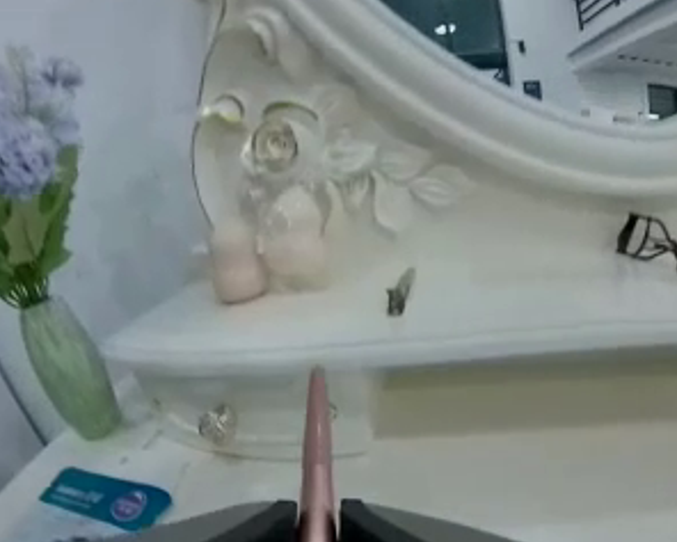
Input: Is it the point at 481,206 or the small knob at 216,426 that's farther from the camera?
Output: The point at 481,206
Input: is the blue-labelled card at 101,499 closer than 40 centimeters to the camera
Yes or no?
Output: Yes
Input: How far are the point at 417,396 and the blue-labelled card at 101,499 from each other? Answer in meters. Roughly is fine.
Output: 0.24 meters
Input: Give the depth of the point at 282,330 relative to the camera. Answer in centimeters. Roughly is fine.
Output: 19 centimeters
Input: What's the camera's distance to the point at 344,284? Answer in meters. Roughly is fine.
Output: 0.24 meters
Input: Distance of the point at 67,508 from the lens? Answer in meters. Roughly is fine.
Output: 0.16 meters
